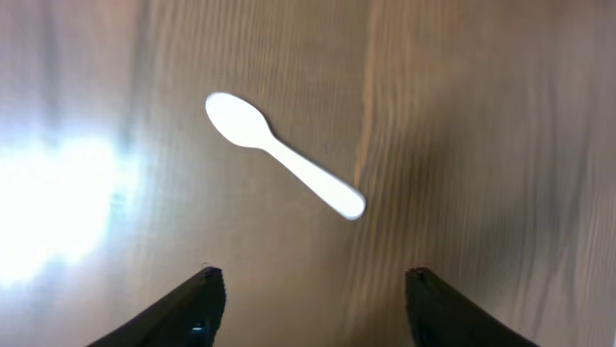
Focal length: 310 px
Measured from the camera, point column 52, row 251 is 23.2 cm away.
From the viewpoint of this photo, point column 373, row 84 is 28.7 cm away.
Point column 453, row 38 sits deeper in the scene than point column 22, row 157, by 7.8 cm.
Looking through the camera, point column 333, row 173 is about 28.1 cm away.
